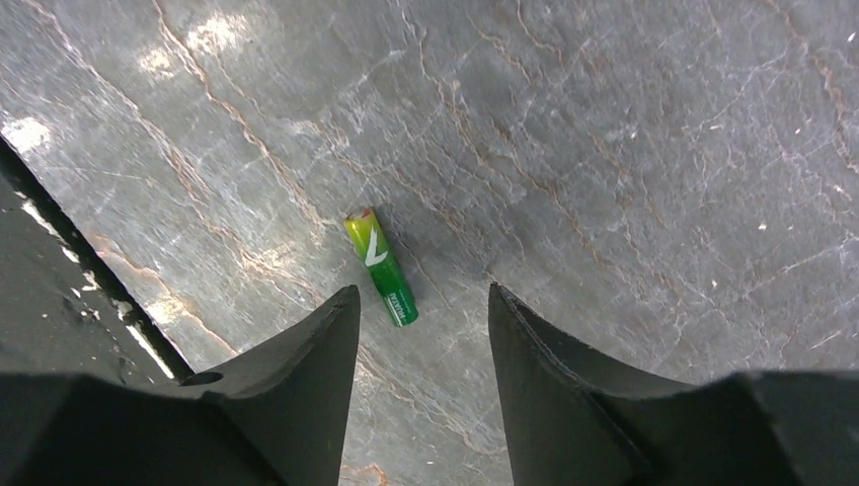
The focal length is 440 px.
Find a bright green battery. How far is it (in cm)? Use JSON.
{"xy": [362, 223], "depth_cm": 14.3}
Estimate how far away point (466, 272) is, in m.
0.159
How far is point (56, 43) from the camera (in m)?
0.125
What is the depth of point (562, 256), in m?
0.159
